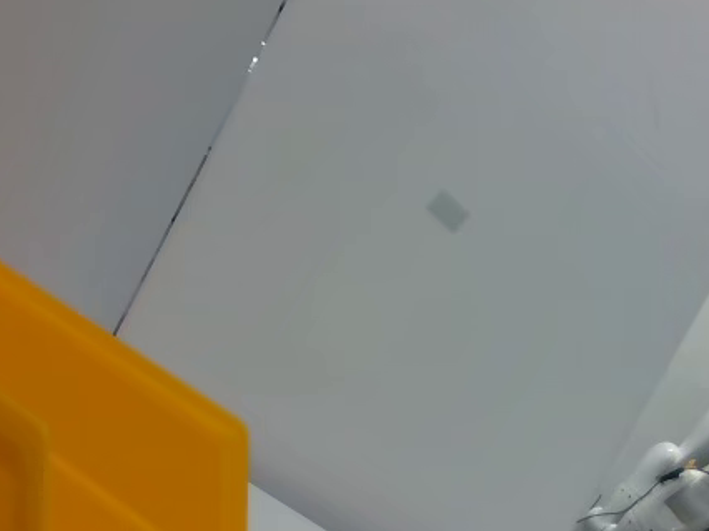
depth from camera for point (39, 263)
approximately 68.9 cm

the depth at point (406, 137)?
approximately 81.7 cm

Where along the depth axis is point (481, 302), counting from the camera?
approximately 80.3 cm

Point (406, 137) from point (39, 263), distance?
approximately 30.4 cm

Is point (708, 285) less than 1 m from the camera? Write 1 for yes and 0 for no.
1

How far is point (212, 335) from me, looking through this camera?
approximately 84.1 cm

